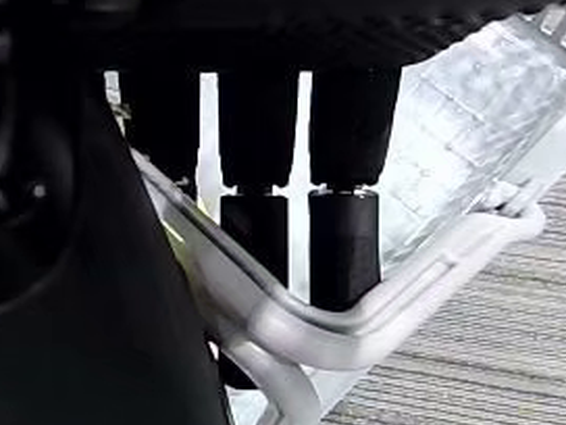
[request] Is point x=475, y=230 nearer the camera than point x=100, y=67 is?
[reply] No.
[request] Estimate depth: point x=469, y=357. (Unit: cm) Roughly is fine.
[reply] Its depth is about 64 centimetres.
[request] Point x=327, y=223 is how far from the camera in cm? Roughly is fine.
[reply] Approximately 12 centimetres.
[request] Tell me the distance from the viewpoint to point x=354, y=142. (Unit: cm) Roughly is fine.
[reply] It's roughly 12 centimetres from the lens.
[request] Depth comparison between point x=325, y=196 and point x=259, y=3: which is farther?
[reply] Point x=325, y=196, I'd say.
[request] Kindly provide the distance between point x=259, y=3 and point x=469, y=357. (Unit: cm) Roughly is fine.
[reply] Looks like 64 centimetres.
